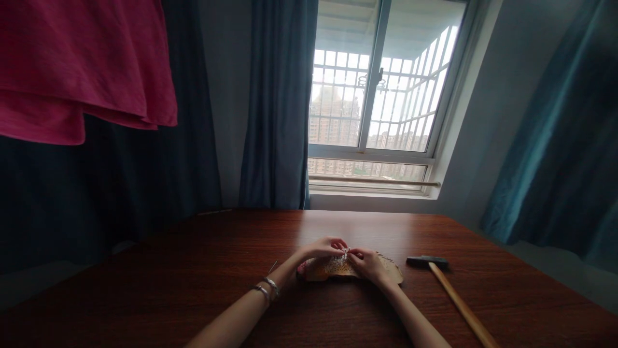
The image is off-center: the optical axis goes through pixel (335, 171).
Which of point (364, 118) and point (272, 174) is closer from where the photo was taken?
point (272, 174)

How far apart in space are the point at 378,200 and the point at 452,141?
0.75m

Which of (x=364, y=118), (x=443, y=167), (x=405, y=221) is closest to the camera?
(x=364, y=118)

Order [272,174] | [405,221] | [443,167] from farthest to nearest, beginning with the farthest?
[405,221] → [443,167] → [272,174]

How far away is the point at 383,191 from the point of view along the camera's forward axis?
115.2 cm

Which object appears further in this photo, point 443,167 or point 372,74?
point 443,167

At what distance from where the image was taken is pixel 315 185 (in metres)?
1.13

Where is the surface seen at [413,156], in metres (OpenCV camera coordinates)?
(0.604, -0.153, 1.160)

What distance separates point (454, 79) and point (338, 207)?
136.1 centimetres

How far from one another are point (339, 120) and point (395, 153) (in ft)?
2.75

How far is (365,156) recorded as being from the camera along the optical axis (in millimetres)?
1067

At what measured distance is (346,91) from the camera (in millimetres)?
1535

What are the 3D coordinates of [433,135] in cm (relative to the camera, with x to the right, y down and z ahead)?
(73.2, -35.9, 112.1)

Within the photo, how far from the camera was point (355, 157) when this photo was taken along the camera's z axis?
1063 millimetres

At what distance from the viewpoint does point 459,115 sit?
3.170 feet

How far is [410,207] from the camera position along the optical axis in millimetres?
1206

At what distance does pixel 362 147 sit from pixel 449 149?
61.0cm

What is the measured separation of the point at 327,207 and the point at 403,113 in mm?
1534

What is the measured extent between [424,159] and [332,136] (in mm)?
961

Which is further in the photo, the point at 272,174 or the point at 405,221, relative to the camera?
the point at 405,221

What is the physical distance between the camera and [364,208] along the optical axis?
3.989 ft

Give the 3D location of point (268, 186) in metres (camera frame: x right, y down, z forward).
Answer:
(-0.362, 0.106, 0.819)

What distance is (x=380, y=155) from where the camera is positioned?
1.08 meters
